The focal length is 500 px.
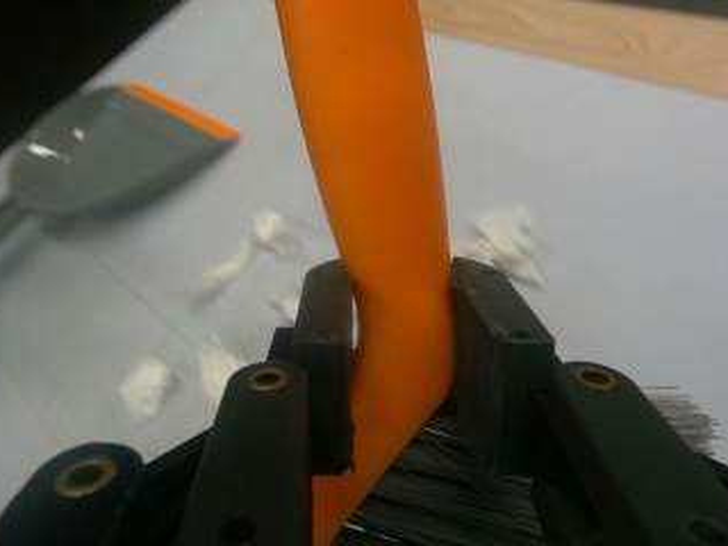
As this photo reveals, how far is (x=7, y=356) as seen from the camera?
33.3 cm

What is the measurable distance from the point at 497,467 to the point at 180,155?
38.2cm

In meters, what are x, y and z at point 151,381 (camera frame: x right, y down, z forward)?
(-0.127, 0.064, 0.292)

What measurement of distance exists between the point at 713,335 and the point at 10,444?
0.387 m

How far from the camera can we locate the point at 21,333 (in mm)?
341

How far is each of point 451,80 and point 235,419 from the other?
349 millimetres

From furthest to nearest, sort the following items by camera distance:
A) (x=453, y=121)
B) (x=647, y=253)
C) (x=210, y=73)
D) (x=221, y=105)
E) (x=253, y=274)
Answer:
(x=210, y=73) → (x=221, y=105) → (x=453, y=121) → (x=253, y=274) → (x=647, y=253)

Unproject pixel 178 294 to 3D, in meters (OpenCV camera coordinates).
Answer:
(-0.122, 0.014, 0.323)

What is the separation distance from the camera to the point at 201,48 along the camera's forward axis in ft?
1.564

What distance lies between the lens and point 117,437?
278 millimetres

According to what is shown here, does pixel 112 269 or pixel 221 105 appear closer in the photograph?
pixel 112 269

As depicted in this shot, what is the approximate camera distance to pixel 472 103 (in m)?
0.343

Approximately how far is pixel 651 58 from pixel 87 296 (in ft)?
1.415

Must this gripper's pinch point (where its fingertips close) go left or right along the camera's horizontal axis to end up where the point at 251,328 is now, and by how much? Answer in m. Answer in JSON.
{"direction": "left", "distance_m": 0.074}

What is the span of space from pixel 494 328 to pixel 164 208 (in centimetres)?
34.4

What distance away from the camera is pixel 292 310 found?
29.2 centimetres

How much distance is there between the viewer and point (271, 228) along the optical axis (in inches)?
13.04

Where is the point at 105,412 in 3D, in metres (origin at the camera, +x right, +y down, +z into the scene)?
(-0.153, 0.083, 0.289)

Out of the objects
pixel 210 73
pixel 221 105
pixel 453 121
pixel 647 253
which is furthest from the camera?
pixel 210 73

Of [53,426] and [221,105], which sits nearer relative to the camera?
[53,426]

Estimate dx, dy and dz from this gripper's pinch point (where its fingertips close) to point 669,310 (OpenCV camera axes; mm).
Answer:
(138, 11, 122)

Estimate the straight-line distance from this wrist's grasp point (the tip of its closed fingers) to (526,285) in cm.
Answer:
16.7

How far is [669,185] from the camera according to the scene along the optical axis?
0.885 feet

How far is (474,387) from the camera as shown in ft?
0.280

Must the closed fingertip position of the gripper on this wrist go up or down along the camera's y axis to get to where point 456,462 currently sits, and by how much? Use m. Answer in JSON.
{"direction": "down", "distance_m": 0.079}

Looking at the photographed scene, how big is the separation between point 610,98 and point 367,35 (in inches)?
11.48

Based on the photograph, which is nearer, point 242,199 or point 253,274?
point 253,274
